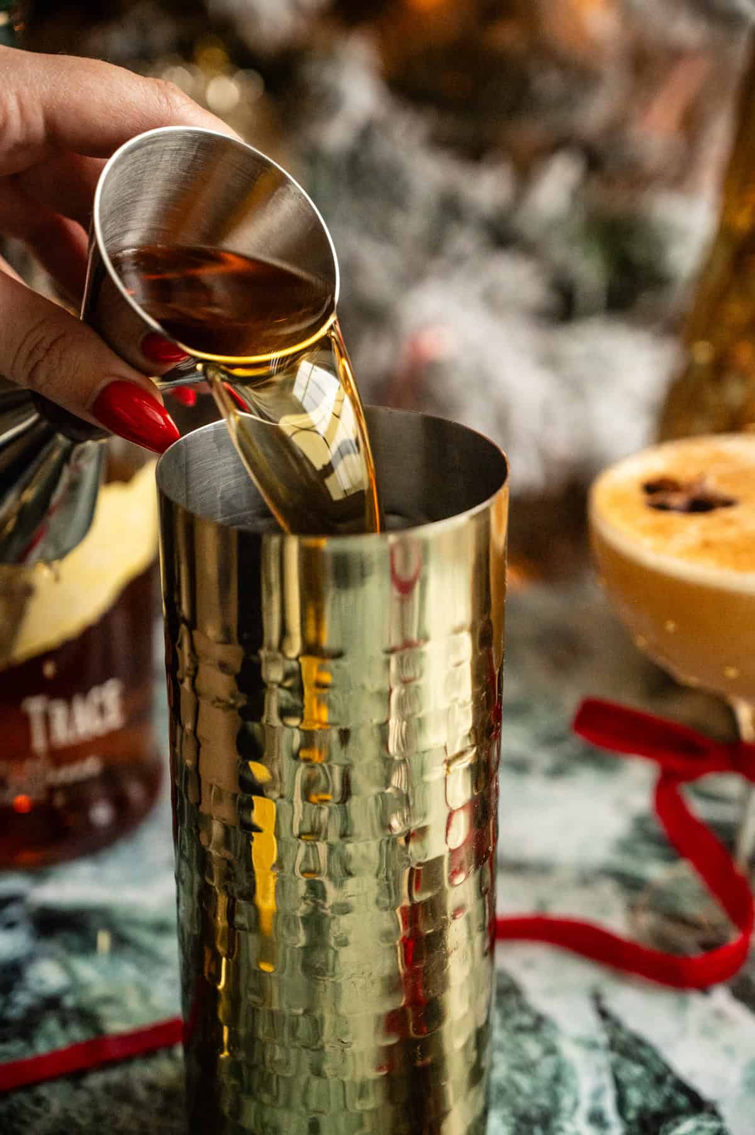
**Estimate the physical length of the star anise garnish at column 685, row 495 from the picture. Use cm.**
2.9

